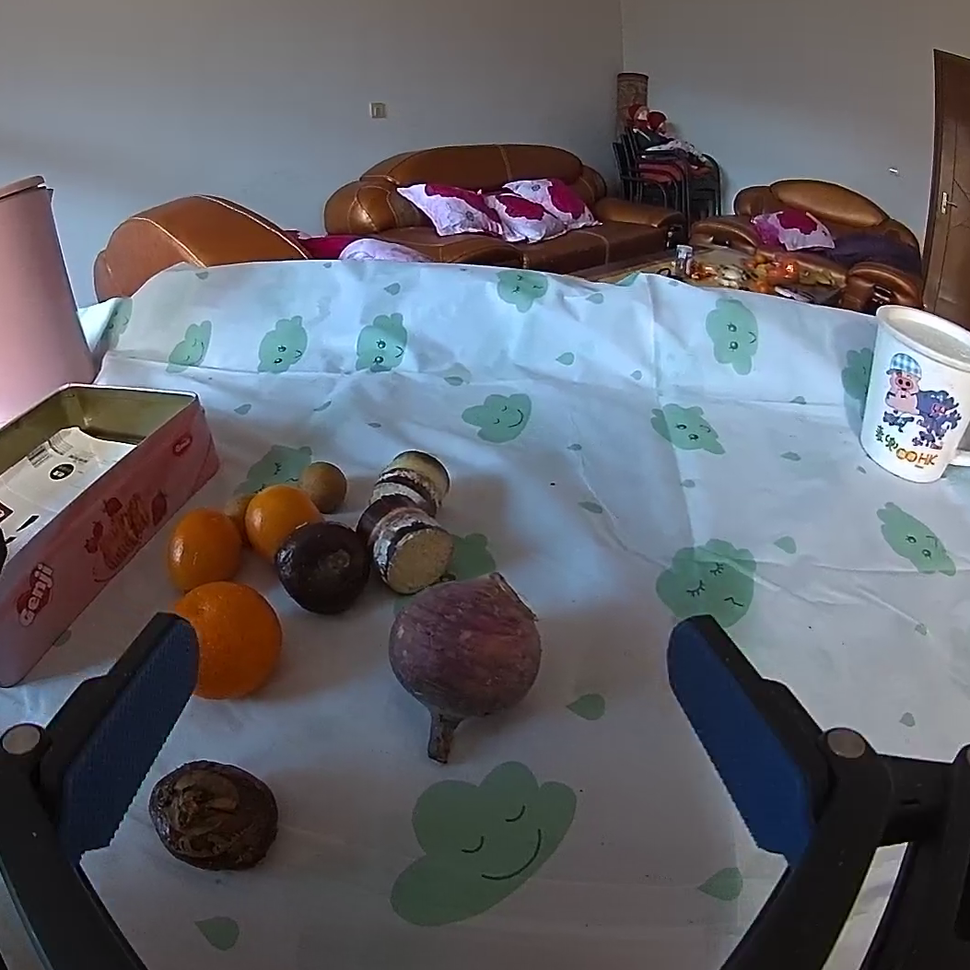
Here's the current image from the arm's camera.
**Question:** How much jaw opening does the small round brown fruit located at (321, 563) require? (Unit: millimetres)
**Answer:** To grasp the small round brown fruit located at (321, 563), the gripper must open about 38 mm.

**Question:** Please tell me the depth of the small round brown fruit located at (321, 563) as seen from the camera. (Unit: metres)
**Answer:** The distance from the camera to the small round brown fruit located at (321, 563) is 0.225 m.

